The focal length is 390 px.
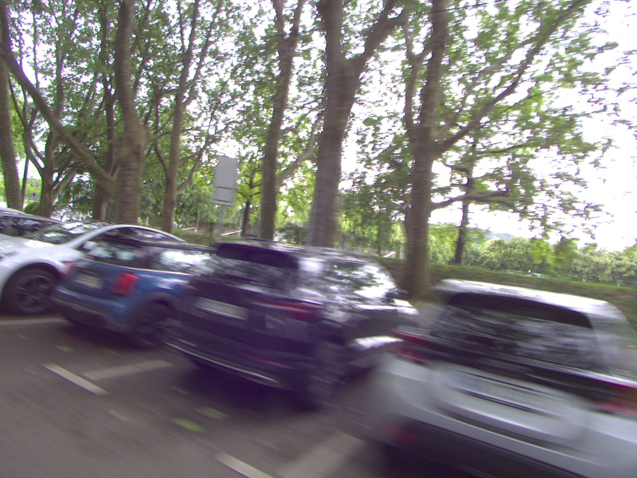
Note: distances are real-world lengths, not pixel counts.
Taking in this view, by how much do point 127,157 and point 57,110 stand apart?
3.26 meters

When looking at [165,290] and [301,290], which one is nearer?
[301,290]

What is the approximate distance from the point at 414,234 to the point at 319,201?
276 inches

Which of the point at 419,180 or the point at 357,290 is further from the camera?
the point at 419,180

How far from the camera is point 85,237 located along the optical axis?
6.67 meters

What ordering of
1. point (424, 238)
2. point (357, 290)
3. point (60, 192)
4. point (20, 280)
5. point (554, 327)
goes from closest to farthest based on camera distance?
point (554, 327) → point (357, 290) → point (20, 280) → point (424, 238) → point (60, 192)

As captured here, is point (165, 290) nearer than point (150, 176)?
Yes

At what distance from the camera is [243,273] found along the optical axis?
366 cm

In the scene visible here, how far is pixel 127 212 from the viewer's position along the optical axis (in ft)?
38.6

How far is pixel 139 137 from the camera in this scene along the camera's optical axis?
11986mm

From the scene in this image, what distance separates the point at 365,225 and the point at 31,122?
2452 centimetres

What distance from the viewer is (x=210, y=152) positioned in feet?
98.0

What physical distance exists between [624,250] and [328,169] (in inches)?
894

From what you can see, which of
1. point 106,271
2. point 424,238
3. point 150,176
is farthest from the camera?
point 150,176

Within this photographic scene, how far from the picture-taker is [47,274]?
6037mm

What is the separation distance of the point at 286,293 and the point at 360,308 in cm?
130

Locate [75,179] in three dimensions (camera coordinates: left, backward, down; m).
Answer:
(22.12, -35.51, -5.25)

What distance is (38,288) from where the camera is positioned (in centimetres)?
592

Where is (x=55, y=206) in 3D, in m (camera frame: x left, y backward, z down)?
(20.29, -29.94, -2.39)

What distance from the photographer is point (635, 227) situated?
2230 cm

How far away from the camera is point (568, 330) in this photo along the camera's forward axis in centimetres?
264

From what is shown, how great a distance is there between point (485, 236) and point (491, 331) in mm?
22678

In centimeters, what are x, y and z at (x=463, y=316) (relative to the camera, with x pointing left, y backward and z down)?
(-113, -308, 58)
